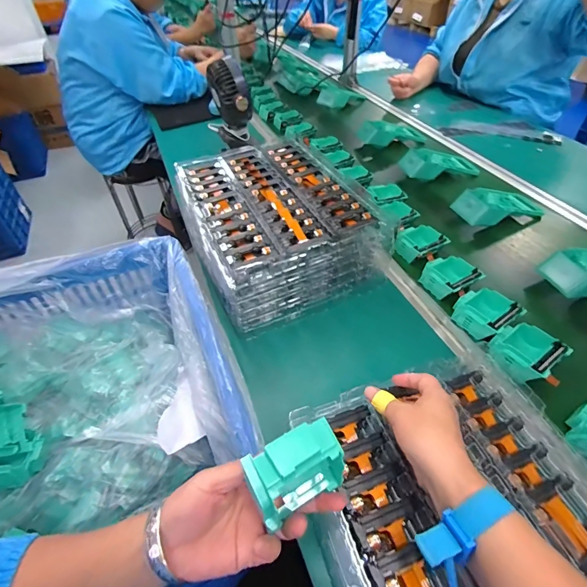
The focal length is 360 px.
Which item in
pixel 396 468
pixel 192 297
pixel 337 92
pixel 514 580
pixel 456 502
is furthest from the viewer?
pixel 337 92

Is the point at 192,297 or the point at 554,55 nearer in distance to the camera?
the point at 192,297

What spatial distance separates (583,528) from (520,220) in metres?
0.626

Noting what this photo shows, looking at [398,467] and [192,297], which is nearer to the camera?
[398,467]

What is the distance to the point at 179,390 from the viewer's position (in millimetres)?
552

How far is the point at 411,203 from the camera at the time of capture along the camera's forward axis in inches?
33.72

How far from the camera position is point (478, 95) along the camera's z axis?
1.259 metres

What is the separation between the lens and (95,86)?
124.0 centimetres

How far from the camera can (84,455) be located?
50.0cm

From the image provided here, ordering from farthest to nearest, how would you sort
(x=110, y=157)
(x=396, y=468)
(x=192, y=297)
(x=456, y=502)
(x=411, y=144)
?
(x=110, y=157), (x=411, y=144), (x=192, y=297), (x=396, y=468), (x=456, y=502)

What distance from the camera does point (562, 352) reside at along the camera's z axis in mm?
490

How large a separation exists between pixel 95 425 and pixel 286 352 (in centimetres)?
31.0

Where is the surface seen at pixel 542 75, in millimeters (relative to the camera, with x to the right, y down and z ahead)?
(814, -710, 1163)

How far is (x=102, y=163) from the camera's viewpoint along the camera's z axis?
1428mm

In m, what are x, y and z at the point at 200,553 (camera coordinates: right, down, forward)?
(-0.073, 0.204, 0.281)

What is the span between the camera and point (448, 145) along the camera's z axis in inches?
41.05

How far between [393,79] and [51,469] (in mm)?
1418

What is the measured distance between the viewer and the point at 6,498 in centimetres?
46.2

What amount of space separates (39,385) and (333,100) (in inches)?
45.02

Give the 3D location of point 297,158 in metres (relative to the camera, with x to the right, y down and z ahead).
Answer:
(0.008, -0.271, 0.715)

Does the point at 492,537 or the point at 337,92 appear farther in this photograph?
the point at 337,92

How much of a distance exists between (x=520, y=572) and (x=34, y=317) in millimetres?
729

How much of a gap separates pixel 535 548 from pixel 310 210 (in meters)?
0.473
